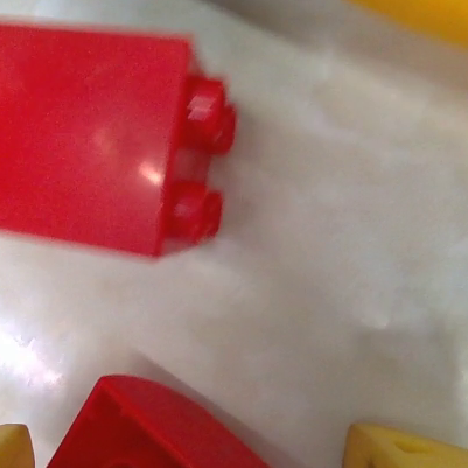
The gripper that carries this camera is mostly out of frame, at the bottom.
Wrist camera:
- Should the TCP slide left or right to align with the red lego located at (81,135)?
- My answer: left.
